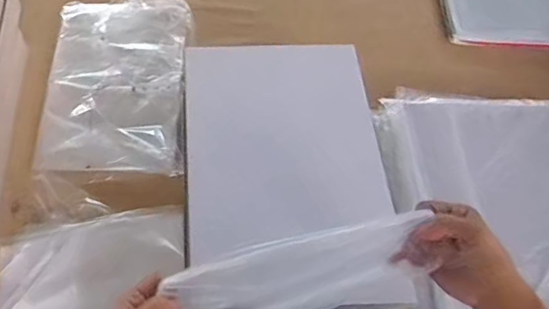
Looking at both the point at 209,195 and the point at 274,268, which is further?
the point at 209,195

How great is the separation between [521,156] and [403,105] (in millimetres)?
191

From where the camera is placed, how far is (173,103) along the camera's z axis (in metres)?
0.79

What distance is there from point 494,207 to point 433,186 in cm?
8.9

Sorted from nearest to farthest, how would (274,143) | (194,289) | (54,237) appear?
(194,289) → (54,237) → (274,143)

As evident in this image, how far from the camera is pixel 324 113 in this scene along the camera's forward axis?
0.80 metres

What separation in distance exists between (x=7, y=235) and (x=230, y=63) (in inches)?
16.87

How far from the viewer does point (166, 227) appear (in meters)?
0.68

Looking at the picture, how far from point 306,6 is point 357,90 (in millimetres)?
426

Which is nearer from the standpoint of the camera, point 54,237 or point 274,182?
point 54,237

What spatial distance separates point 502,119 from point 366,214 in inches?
10.35

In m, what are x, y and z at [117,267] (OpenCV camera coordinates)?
(-0.219, 0.157, 0.660)

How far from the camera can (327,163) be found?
0.82 m

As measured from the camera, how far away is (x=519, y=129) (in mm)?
851

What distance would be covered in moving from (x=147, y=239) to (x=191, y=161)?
20.4 centimetres

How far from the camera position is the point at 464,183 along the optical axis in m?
0.79

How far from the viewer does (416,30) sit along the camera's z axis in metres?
1.03

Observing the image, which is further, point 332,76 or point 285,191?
point 285,191

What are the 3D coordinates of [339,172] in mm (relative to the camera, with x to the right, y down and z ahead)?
(98, 28, 820)

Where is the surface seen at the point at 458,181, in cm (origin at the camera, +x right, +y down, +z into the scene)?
(26.6, 4.1, 79.1)

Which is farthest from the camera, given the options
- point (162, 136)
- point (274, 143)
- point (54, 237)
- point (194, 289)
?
point (274, 143)

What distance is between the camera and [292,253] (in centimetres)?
48.9

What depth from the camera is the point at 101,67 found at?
80.6 cm
